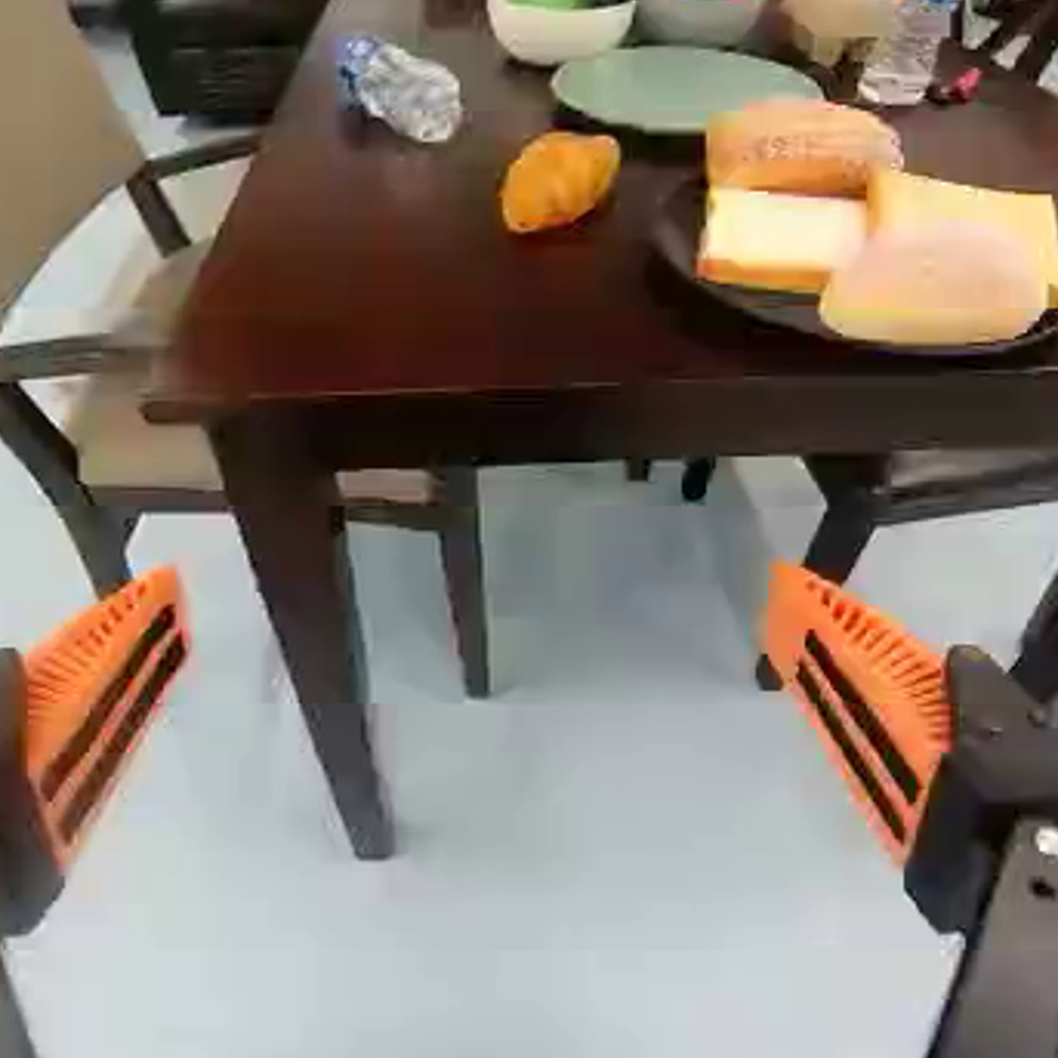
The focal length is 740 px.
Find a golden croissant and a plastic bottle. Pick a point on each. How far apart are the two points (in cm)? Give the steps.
Golden croissant: pixel (562, 180), depth ≈ 49.9 cm
Plastic bottle: pixel (402, 87), depth ≈ 60.8 cm
Offset across the image ≈ 16.6 cm
Depth offset = 60.8 - 49.9 = 10.9 cm
Total distance = √(offset across the image² + depth offset²) = √(16.6² + 10.9²) = 19.9 cm
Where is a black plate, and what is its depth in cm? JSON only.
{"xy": [788, 313], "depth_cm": 40.7}
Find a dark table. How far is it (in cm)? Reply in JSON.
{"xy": [390, 322], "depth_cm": 42.2}
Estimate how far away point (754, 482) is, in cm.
130.7
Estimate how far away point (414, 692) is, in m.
1.008
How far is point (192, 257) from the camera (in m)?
1.032
